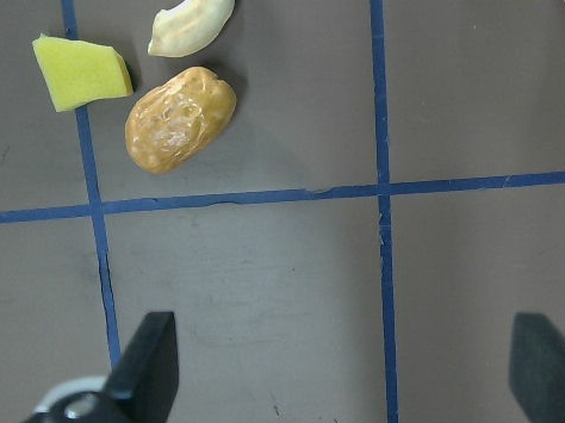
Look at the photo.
Prompt: Distance of the chunk at <179, 119> from the lens?
Response: around 39.9 cm

Prompt: How far away from the viewer does the spot at pixel <339, 159> sit?
Response: around 44.5 cm

Prompt: Is the separation between the spot at pixel <409, 377> and the camera under 100 cm? Return a boolean.
Response: true

